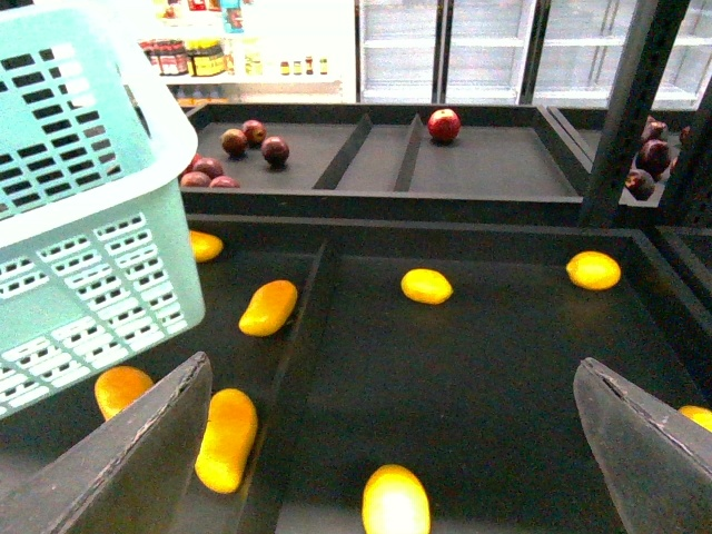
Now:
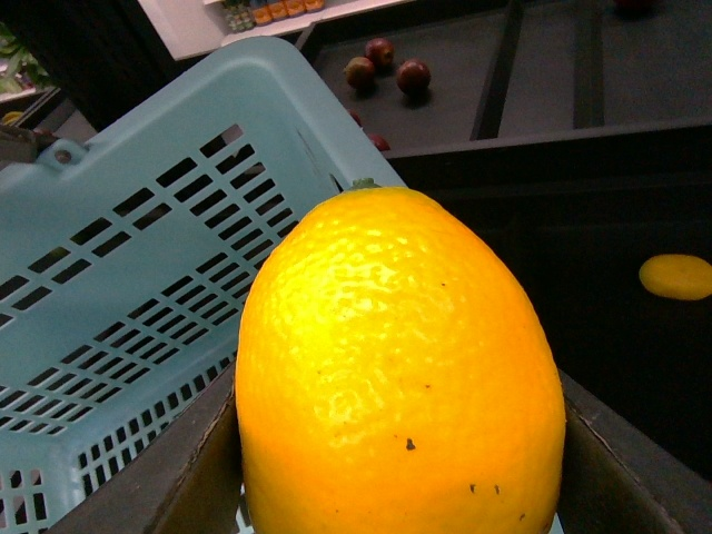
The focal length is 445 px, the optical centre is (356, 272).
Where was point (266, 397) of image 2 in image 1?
moved
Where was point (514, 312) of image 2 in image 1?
moved
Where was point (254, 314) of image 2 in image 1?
moved
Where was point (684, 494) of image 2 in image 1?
on the gripper
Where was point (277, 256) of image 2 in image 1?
moved
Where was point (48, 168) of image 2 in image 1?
out of view
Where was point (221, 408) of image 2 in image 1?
on the gripper
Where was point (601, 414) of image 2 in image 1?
on the gripper
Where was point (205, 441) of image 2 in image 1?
on the gripper
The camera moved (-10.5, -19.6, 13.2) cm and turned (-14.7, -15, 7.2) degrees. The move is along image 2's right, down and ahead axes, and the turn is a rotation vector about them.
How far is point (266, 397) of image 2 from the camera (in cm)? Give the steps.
Same point in image 1: it moved, so can't triangulate
Depth: about 7.0 cm
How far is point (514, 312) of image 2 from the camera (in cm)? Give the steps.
Same point in image 1: it moved, so can't triangulate
Depth: about 7.3 cm
